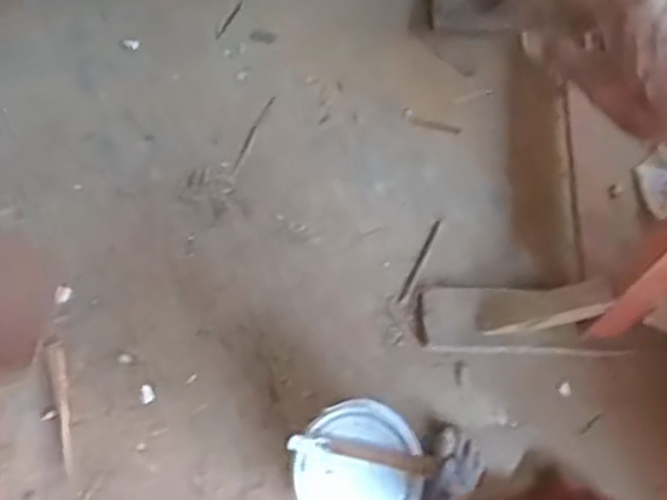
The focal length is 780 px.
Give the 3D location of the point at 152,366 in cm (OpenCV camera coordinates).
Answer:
(-32.1, 20.1, 141.7)

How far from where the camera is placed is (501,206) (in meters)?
1.483

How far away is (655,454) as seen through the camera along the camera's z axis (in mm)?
1364

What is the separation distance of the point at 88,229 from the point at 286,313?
42.5cm

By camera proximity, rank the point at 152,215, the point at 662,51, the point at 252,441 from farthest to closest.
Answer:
the point at 152,215
the point at 252,441
the point at 662,51

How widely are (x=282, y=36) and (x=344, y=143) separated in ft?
0.930

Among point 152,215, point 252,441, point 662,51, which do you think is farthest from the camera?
point 152,215

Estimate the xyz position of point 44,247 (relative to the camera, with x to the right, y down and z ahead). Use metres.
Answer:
(-0.552, -0.009, 1.494)

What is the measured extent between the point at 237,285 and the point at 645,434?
0.742m

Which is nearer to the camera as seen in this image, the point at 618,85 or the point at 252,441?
the point at 618,85

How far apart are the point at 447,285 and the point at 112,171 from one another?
690 mm

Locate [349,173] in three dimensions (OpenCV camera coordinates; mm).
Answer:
(32, -155, 1540)

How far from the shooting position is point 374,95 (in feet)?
5.271

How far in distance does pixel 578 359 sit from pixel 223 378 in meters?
0.609

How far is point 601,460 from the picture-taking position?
4.522ft

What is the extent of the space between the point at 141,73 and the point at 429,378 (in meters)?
0.845

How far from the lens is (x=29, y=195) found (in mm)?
1535

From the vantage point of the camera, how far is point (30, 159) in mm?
1559

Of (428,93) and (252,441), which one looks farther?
(428,93)

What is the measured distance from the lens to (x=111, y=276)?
1470 mm

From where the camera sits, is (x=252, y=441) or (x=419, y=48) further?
(x=419, y=48)

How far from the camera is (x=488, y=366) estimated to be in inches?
54.95

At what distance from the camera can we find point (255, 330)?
1.414 m
